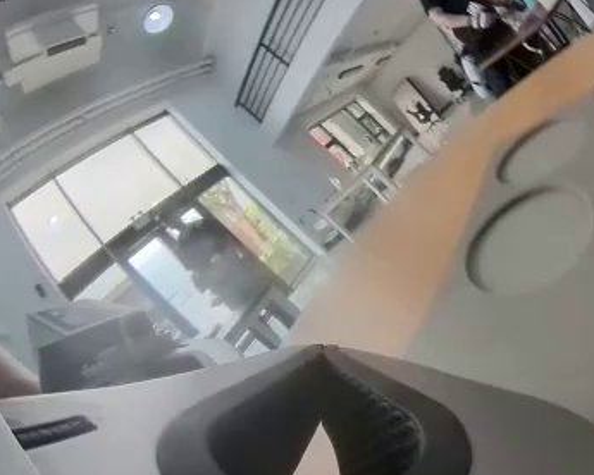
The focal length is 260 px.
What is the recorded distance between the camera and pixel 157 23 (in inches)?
145.65

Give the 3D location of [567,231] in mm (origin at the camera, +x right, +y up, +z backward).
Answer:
(147, -1, -99)

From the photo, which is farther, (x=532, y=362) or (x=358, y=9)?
(x=358, y=9)

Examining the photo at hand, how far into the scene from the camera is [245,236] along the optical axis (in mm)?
5264

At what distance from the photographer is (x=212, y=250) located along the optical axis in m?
4.89

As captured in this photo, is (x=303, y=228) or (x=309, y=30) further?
(x=303, y=228)

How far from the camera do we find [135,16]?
12.566 ft

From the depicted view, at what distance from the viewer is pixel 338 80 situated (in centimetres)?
559.2

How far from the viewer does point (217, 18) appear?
14.536 ft

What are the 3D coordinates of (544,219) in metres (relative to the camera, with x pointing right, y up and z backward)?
(0.152, 0.007, -0.119)

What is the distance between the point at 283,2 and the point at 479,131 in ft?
16.91

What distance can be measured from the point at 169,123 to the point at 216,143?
50.25 inches

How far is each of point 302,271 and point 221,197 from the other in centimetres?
228.0

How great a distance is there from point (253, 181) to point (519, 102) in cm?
528.8

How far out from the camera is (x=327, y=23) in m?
3.51

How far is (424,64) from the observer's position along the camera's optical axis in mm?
6290

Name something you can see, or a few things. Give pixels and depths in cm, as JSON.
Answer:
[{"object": "box", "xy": [551, 240], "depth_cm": 10.8}]

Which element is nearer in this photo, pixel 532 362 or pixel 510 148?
pixel 532 362
